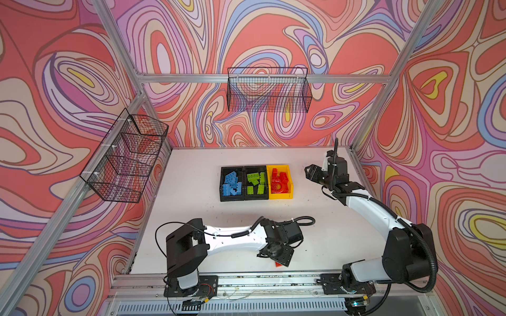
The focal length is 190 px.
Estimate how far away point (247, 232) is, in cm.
50.3
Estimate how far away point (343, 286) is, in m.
0.728
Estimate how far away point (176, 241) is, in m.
0.468
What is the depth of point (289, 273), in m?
0.778
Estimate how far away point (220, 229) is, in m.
0.482
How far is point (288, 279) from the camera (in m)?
0.779
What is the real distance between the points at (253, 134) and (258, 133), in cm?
3.4
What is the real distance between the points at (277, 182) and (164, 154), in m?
0.749
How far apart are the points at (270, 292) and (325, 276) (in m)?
0.226
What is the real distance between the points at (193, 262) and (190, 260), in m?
0.019
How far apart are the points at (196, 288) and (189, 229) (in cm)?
35.0
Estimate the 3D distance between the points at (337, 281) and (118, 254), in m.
0.887
